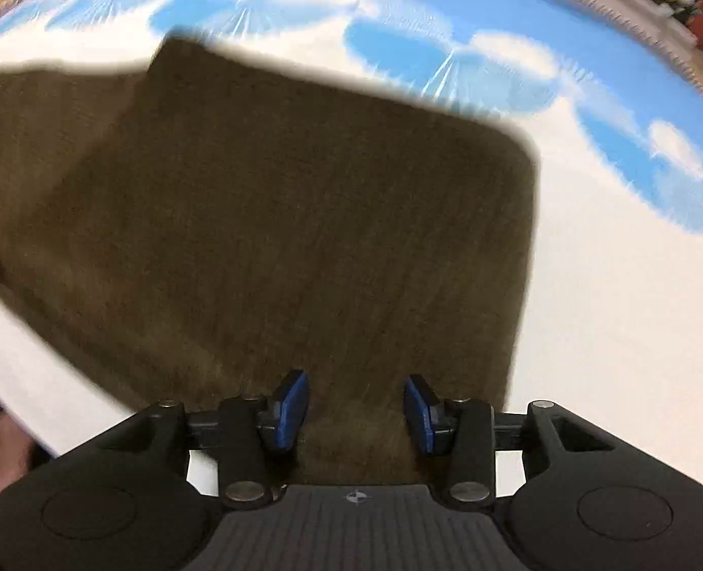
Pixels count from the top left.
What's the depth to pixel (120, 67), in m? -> 0.324 m
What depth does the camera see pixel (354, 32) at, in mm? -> 404 mm
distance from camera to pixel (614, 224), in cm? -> 29.9 cm
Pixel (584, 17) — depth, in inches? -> 27.7 in
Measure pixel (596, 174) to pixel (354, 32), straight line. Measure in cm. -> 33.2 cm
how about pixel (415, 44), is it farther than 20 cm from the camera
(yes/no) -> Yes
